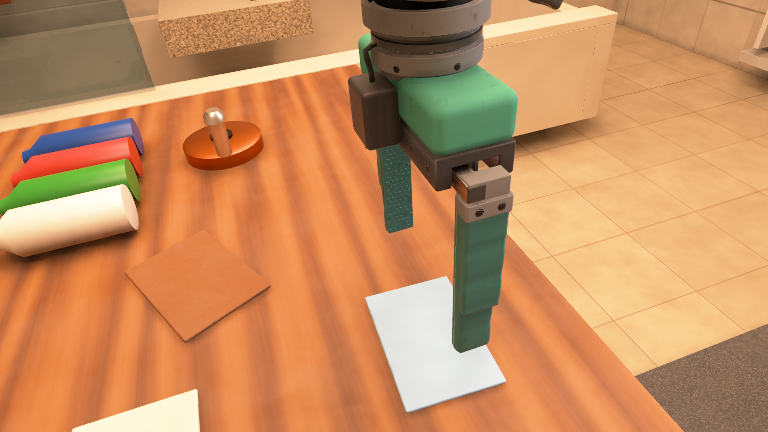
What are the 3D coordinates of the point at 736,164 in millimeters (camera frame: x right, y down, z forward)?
(1433, -209, 2015)

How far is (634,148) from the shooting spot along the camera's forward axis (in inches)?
85.14

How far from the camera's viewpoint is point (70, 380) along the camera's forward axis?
1.322 feet

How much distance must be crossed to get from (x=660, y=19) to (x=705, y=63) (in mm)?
492

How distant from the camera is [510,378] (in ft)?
1.24

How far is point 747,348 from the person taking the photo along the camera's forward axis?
130.3cm

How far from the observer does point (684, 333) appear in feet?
4.53

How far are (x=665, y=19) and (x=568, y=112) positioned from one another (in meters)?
1.61

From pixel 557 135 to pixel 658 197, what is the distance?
1.864 feet

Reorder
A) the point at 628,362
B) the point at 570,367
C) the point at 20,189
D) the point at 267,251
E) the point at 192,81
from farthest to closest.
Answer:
the point at 192,81
the point at 628,362
the point at 20,189
the point at 267,251
the point at 570,367

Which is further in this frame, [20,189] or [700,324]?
[700,324]

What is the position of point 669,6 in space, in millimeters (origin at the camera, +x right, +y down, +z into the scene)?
(1760, -1291, 3056)

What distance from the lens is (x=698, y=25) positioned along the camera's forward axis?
9.531 ft

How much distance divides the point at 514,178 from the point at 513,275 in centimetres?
164.4

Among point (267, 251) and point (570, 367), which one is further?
point (267, 251)

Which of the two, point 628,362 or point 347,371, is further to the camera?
point 628,362

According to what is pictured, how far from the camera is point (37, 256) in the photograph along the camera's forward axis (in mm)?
533

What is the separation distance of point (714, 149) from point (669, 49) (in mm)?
1226

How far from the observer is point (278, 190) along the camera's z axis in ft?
1.98

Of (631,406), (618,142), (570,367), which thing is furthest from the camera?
(618,142)

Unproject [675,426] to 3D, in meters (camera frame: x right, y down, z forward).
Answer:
(0.200, 0.144, 0.340)

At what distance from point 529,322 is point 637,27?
3576 millimetres

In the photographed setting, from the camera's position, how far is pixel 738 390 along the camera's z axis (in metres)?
1.21
